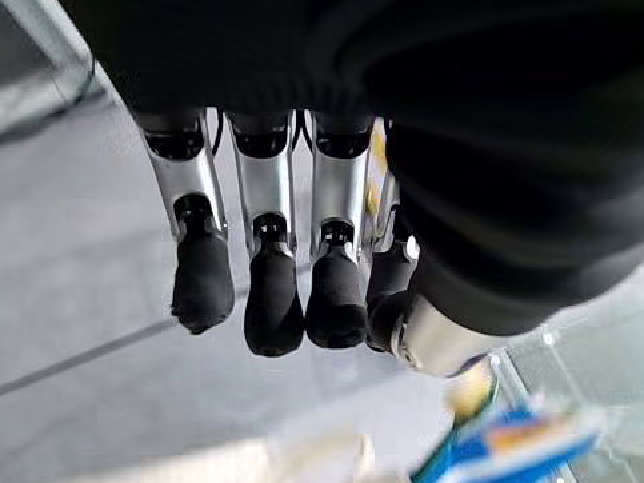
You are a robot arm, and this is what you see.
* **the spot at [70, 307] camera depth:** 60.5 cm
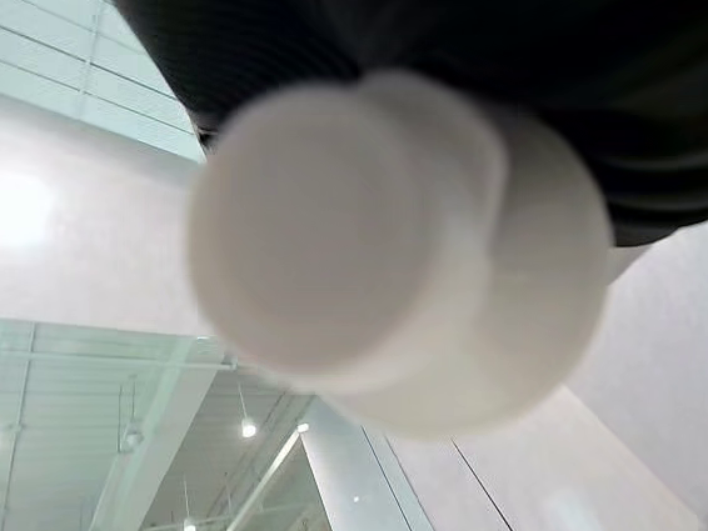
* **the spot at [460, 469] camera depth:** 109.5 cm
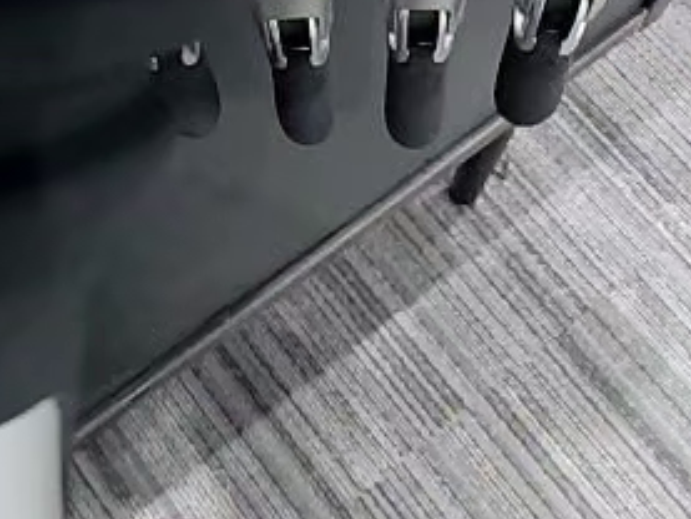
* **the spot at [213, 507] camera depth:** 54.4 cm
